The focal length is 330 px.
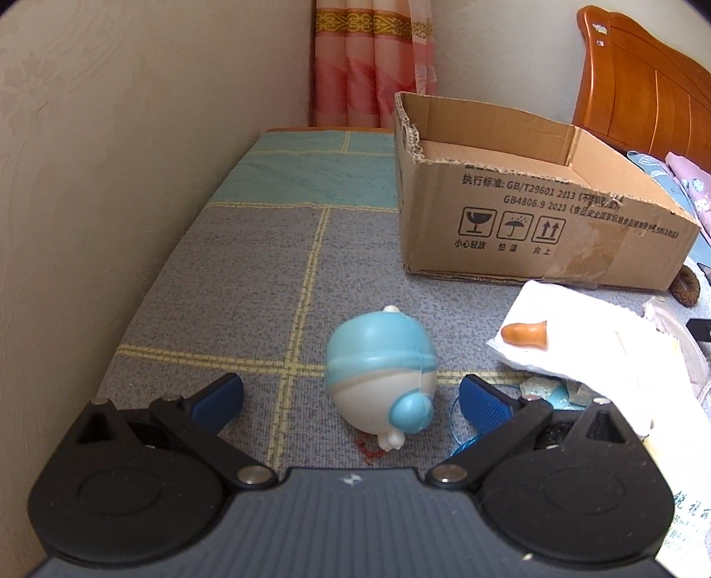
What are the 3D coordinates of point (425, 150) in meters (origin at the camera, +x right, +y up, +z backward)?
(0.080, 0.161, -0.329)

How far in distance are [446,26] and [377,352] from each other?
1.229 meters

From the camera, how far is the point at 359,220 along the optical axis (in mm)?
249

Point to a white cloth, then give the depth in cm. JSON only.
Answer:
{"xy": [587, 347], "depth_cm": 12.8}

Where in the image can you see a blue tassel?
(462,440)

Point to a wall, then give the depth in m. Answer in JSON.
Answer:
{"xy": [111, 178], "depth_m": 0.160}

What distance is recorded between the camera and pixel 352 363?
0.379 feet

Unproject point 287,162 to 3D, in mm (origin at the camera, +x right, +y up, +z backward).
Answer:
(-69, 146, -330)

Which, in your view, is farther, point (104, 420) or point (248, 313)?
point (248, 313)

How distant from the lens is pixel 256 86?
1.217ft

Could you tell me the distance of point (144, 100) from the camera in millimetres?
171

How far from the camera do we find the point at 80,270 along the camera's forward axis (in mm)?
143

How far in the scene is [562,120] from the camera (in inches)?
38.75

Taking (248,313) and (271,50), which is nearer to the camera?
(248,313)

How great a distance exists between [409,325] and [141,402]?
0.448 ft

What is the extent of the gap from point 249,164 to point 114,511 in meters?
0.350

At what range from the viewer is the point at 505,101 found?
98.3 centimetres

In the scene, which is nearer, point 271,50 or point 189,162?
point 189,162

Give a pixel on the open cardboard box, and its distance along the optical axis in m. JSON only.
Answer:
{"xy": [533, 214], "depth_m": 0.163}

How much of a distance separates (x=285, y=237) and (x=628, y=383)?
0.227 m

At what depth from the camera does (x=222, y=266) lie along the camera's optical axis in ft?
0.692

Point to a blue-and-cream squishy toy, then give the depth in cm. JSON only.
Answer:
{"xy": [380, 376], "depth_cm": 11.1}
